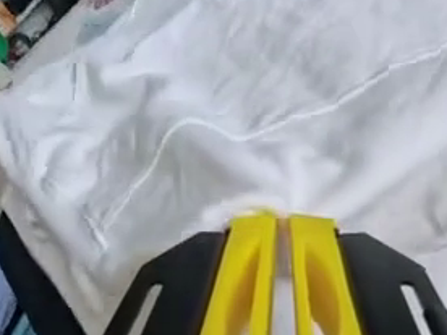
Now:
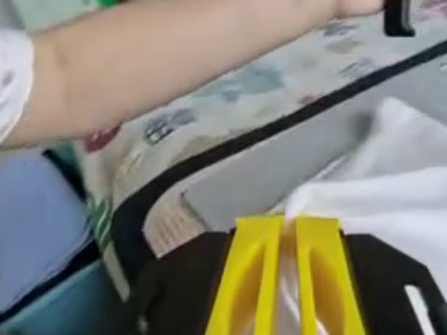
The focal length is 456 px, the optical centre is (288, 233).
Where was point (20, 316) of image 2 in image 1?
out of view
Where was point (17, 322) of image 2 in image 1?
out of view
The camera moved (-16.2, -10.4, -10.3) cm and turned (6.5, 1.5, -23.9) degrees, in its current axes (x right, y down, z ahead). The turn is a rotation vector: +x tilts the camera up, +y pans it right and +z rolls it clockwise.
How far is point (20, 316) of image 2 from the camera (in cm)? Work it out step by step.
Match in image 1: out of view, so can't triangulate
Estimated depth ≈ 100.5 cm
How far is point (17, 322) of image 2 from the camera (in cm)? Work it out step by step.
Match in image 1: out of view, so can't triangulate
Estimated depth ≈ 99.8 cm
